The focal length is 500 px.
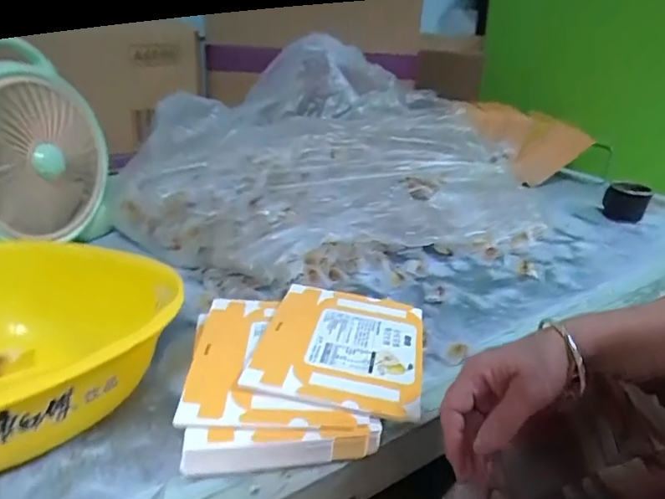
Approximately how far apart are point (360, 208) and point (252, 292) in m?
0.16

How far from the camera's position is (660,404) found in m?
0.52

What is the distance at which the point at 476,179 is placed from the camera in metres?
0.77

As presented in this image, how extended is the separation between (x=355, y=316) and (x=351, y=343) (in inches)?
1.93

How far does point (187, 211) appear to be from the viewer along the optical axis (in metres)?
0.58

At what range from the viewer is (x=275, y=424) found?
350 mm

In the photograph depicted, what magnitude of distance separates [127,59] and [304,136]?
0.32 m

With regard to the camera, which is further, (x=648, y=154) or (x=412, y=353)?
(x=648, y=154)

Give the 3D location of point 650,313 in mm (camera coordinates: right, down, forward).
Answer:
(224, 45, 351)

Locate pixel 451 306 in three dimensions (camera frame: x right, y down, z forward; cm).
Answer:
(13.4, 6.5, 56.2)

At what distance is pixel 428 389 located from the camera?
1.446 ft

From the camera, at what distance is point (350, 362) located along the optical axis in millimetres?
411

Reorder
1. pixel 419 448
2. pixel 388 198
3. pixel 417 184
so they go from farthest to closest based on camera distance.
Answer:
pixel 417 184 → pixel 388 198 → pixel 419 448

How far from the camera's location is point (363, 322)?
473 mm

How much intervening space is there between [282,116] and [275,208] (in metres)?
0.17

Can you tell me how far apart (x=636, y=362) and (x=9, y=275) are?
48.4cm

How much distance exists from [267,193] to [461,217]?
0.25 m

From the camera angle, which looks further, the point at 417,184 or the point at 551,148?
the point at 551,148

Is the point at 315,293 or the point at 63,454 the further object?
the point at 315,293

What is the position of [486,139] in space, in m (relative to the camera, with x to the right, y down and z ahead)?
(0.259, -0.185, 0.839)

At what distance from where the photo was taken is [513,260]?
670 millimetres

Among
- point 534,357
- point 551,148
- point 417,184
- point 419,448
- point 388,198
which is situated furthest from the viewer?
point 551,148

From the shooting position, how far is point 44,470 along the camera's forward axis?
341 millimetres
